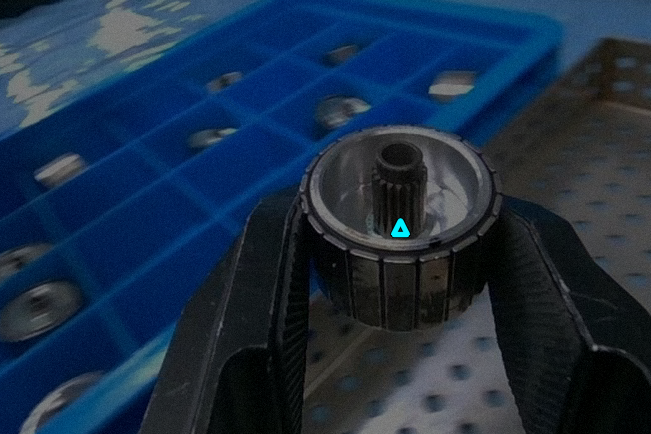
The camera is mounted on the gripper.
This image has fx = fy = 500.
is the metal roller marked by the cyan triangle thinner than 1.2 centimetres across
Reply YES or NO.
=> NO.
